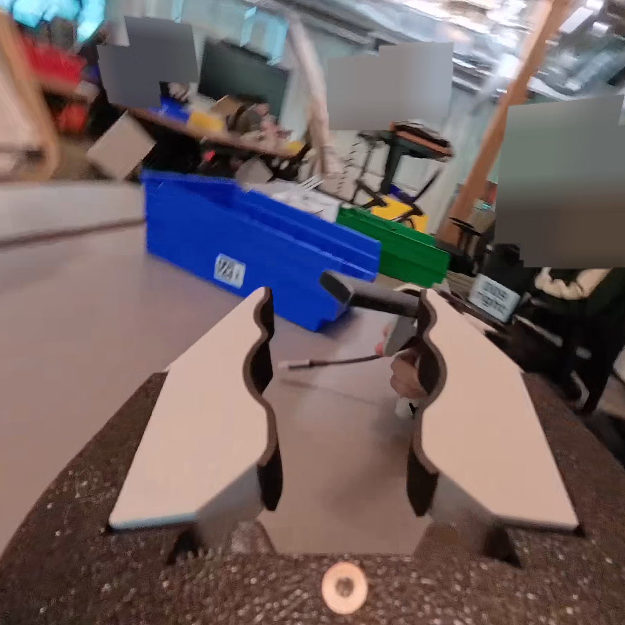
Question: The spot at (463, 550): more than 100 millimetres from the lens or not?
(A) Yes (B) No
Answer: B

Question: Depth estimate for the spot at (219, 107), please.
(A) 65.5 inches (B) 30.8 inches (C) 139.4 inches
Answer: C

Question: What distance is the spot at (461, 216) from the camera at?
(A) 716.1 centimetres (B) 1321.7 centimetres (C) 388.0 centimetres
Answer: C

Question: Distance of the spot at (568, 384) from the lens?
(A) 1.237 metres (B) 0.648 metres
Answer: A

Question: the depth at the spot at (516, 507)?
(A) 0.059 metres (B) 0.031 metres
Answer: A

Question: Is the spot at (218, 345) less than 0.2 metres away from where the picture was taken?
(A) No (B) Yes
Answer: B

